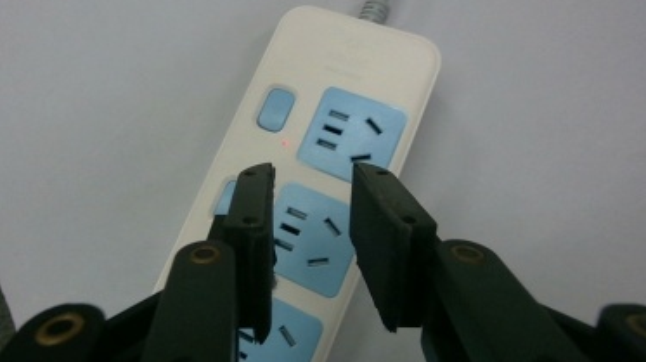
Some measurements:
Find the true width of the blue switch button @ 281,99. Report lengths in cm.
approximately 1.2 centimeters
The length of the blue switch button @ 281,99 is what? Report lengths in cm.
approximately 1.8 centimeters
How far does the camera sit from the power strip? Report lengths in cm.
approximately 15.1 centimeters
